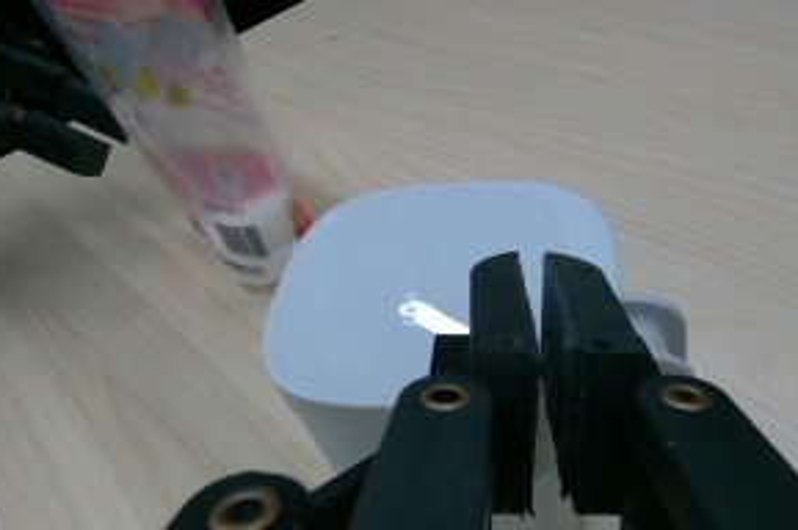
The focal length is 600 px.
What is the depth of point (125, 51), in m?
0.221
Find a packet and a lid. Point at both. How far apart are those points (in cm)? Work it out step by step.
Packet: at (128, 4), depth ≈ 21.0 cm
Lid: at (371, 285), depth ≈ 15.9 cm
Gap in the image plane ≈ 13.6 cm
Depth gap = 21.0 − 15.9 = 5.1 cm
Straight-line distance = √(gap in the image plane² + depth gap²) = √(13.6² + 5.1²) = 14.5 cm
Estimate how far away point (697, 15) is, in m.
0.473
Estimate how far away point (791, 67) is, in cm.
39.9
